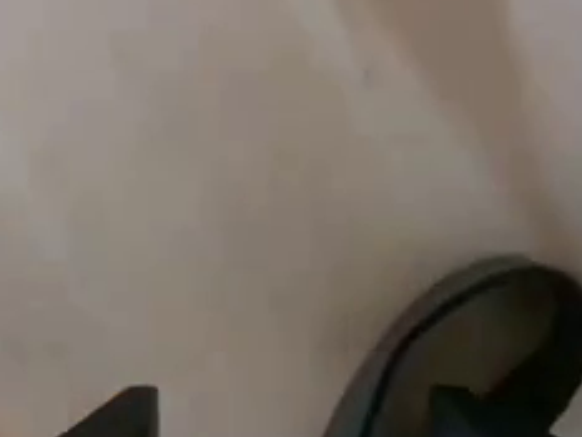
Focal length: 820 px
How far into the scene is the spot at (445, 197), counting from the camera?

Approximately 13 centimetres

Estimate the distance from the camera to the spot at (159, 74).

Approximately 12 centimetres

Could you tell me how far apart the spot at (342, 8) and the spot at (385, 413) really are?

Approximately 6 centimetres

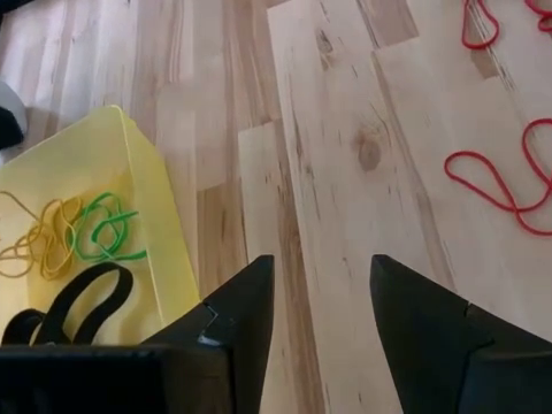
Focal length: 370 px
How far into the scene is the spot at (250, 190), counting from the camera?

Approximately 32 centimetres

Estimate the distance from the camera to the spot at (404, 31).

Approximately 32 centimetres

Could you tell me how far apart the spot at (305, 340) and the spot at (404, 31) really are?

Approximately 27 centimetres

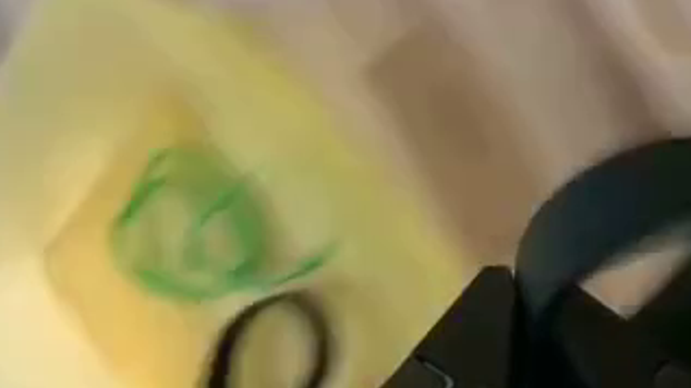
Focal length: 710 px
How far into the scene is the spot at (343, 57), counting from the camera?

Approximately 27 centimetres

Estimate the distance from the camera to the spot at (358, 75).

Approximately 27 centimetres

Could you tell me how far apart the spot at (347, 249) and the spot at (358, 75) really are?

Approximately 7 centimetres

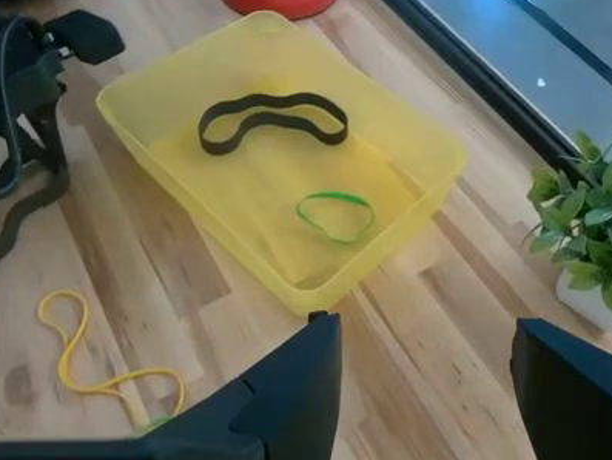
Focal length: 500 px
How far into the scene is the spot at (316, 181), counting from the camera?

Approximately 45 centimetres

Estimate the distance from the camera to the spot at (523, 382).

Approximately 9 centimetres

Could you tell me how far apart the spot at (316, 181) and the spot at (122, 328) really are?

Approximately 20 centimetres

